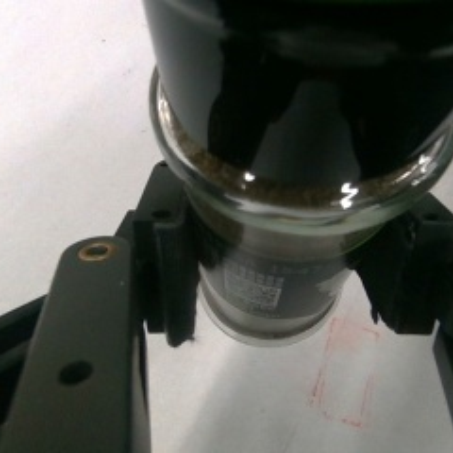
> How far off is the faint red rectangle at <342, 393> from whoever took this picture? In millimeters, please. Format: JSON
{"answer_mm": 184}
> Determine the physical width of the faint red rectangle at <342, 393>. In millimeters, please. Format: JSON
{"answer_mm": 24}
